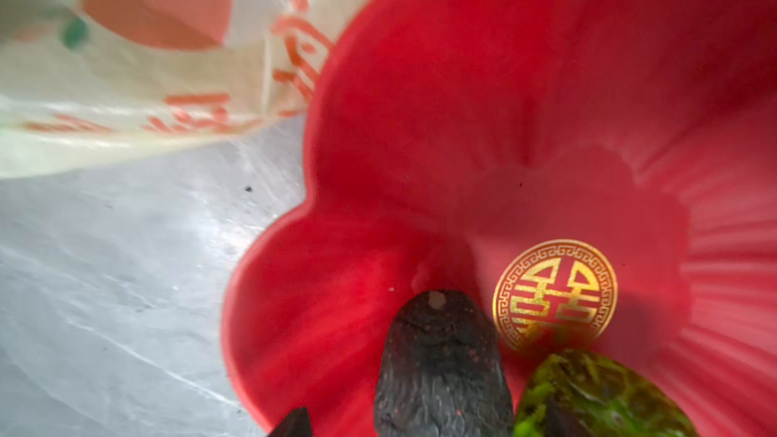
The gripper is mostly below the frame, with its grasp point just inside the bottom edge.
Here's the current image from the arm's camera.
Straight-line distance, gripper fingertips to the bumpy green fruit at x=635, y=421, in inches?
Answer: Approx. 3.4 inches
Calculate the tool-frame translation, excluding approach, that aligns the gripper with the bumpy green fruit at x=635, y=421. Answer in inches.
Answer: Right by 3.1 inches, down by 1.0 inches
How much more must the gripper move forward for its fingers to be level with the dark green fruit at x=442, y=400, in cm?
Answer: Approx. 1.6 centimeters
